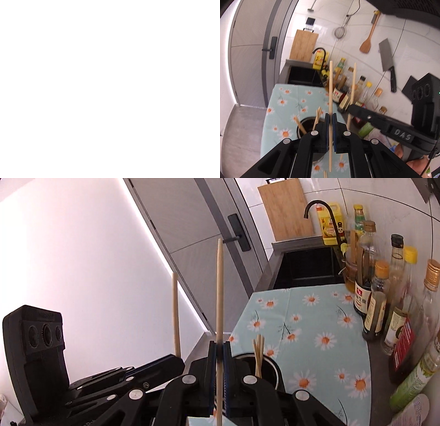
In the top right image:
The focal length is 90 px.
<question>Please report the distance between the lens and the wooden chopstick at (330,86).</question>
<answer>0.132 m</answer>
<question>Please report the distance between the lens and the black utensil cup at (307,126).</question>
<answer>0.239 m</answer>
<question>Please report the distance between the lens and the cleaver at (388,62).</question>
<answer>0.367 m</answer>
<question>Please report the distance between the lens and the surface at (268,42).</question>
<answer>0.757 m</answer>
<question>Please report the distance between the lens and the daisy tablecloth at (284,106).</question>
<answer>0.435 m</answer>
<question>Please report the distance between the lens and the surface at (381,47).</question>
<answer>0.403 m</answer>
